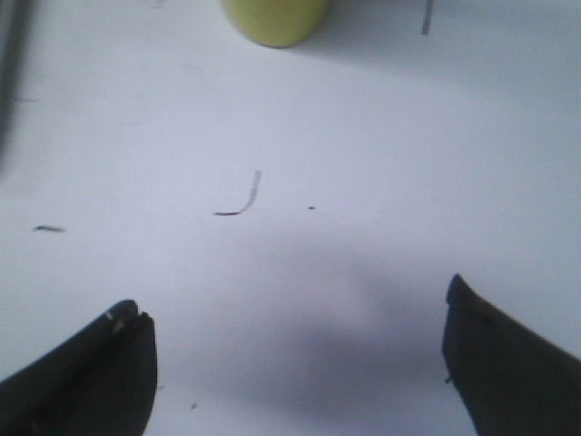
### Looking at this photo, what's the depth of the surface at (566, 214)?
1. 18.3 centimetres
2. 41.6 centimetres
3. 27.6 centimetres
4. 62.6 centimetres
3. 27.6 centimetres

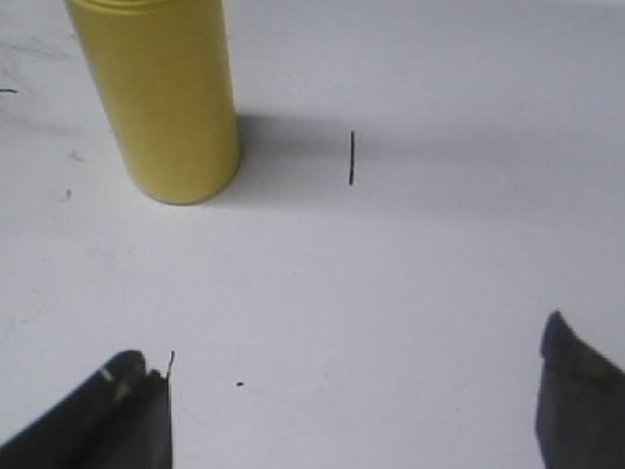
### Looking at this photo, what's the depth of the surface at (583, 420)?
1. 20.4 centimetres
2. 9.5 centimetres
2. 9.5 centimetres

